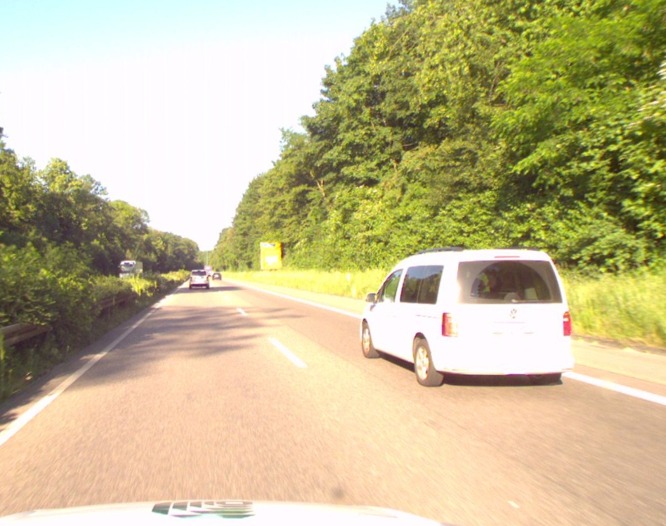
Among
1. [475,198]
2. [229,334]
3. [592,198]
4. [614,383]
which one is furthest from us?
[475,198]

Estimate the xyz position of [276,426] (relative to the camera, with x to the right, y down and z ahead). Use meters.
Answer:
(-0.60, 1.58, 6.03)

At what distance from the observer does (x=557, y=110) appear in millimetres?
21249

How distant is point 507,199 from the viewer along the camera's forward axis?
25345mm

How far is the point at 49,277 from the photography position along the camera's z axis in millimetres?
10877

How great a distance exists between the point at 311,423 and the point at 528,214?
65.4 feet

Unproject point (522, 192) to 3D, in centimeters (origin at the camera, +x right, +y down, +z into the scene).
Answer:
(667, -259, 2527)

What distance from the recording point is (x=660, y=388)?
879 cm

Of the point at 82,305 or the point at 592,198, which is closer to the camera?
the point at 82,305

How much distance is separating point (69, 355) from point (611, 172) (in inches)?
657

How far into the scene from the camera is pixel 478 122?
27272mm

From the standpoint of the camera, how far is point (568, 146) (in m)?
19.7

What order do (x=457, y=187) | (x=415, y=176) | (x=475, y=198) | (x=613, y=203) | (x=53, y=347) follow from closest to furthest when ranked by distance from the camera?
(x=53, y=347)
(x=613, y=203)
(x=475, y=198)
(x=457, y=187)
(x=415, y=176)

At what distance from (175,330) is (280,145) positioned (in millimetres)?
59508

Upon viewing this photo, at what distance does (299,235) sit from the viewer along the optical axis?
78383 millimetres

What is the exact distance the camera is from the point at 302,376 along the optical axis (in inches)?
356

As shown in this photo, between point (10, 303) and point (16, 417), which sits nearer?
point (16, 417)

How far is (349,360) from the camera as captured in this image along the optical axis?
10668mm

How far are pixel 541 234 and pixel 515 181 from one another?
3583mm

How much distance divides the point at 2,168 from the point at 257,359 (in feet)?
246

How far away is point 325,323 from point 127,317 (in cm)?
652

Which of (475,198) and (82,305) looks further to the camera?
(475,198)

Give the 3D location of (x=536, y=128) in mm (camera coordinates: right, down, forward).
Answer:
(6001, -4104, 21125)
